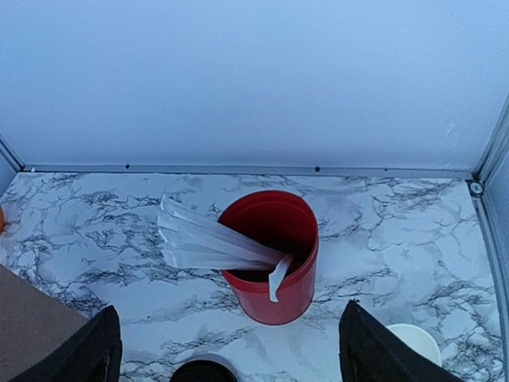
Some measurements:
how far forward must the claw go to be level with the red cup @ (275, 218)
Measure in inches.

8.6 in.

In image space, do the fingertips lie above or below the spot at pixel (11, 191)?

Below.

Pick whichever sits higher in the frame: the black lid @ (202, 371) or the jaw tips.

The jaw tips.

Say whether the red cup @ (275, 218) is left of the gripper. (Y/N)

N.

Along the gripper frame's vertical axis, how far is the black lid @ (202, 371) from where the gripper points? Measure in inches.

10.1 in down.

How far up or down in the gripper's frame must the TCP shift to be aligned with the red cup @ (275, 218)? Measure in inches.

4.1 in down.

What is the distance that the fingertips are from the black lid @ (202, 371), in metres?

0.279 m.

